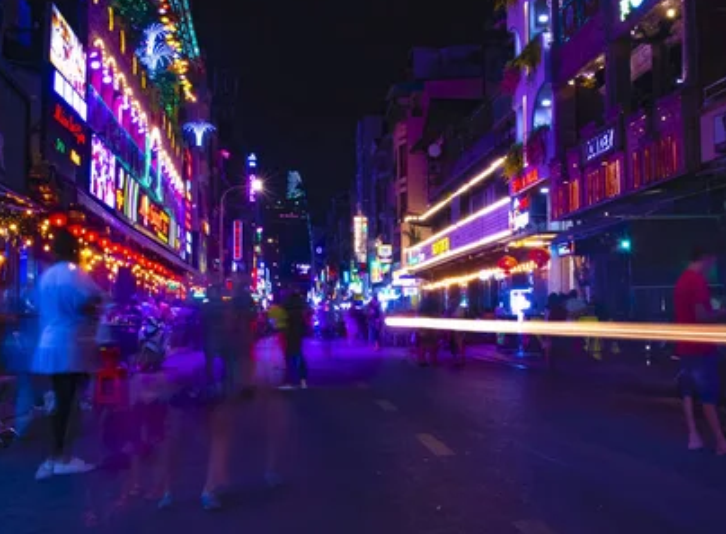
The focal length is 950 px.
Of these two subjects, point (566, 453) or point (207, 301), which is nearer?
point (207, 301)

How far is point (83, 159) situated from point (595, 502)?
83.0ft

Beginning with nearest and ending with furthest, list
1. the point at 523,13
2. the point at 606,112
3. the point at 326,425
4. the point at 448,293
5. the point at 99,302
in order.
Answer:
1. the point at 99,302
2. the point at 326,425
3. the point at 606,112
4. the point at 523,13
5. the point at 448,293

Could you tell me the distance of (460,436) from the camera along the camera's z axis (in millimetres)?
11159

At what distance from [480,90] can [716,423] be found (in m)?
68.3

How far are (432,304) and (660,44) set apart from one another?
15.1m

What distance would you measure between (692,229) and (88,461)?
753 inches

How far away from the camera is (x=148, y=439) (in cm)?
1074

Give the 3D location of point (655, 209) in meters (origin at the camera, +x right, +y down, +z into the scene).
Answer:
(7.17, -1.41, 23.12)

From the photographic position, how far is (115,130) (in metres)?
36.9

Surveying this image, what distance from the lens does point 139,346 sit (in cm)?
2236

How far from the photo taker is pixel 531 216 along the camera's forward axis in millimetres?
32495

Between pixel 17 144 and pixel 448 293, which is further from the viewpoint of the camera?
pixel 448 293

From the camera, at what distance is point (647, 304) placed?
26623 mm

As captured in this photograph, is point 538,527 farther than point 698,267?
No

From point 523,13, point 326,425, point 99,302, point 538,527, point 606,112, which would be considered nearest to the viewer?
point 538,527

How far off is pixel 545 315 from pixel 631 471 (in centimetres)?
1872

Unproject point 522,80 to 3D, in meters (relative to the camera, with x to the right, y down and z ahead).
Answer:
(5.99, -7.02, 35.82)

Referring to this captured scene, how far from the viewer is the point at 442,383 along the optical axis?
62.2ft

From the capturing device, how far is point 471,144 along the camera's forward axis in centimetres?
5319

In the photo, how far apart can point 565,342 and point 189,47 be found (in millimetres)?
37494

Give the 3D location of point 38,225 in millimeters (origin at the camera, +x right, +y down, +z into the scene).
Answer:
(-8800, -1111, 26512)

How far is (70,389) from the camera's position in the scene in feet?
29.8
